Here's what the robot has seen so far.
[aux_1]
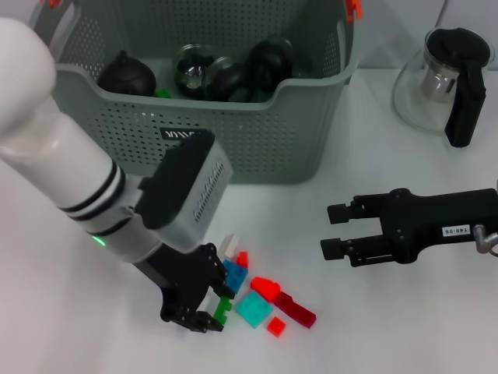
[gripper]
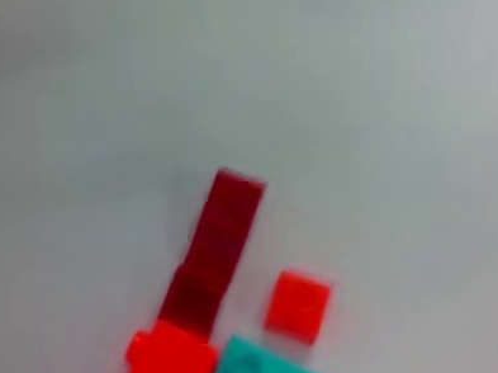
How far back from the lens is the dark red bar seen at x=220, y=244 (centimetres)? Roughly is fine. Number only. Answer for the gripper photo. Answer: 22
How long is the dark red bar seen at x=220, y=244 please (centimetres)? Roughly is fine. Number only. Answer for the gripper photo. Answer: 5
